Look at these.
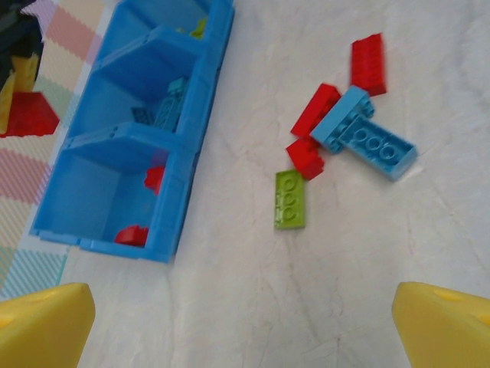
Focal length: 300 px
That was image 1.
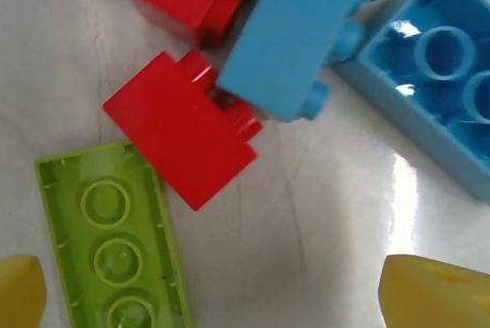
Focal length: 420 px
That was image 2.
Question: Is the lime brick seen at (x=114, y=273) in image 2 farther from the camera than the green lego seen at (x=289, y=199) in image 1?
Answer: no

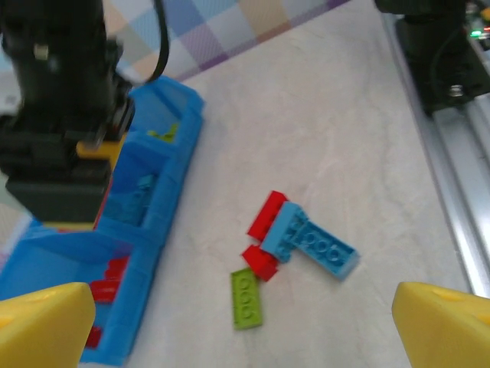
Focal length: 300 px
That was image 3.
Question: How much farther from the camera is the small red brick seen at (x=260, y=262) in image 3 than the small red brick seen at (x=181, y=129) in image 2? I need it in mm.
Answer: 235 mm

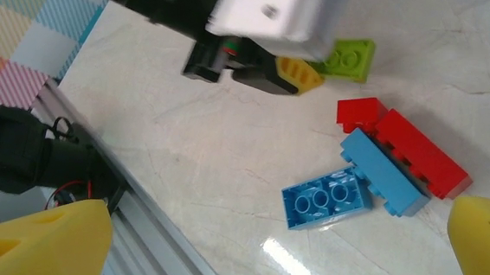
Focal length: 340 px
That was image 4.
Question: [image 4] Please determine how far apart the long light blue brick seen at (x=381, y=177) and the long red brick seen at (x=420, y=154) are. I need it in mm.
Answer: around 30 mm

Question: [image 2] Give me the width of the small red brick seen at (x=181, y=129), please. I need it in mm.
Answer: around 20 mm

